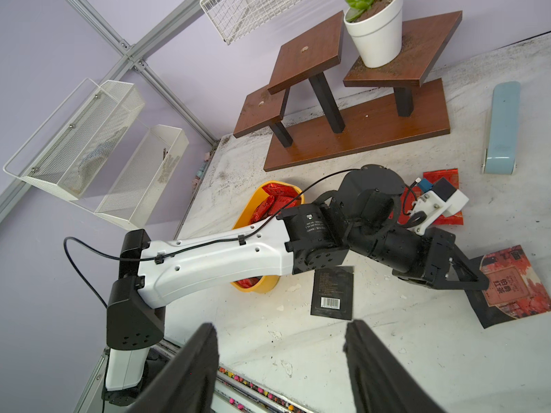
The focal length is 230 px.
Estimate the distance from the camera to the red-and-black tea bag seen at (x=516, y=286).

30.2 cm

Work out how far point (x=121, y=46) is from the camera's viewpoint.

74.9 cm

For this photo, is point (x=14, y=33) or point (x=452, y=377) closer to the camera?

point (x=452, y=377)

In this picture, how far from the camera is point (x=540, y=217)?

33.3 cm

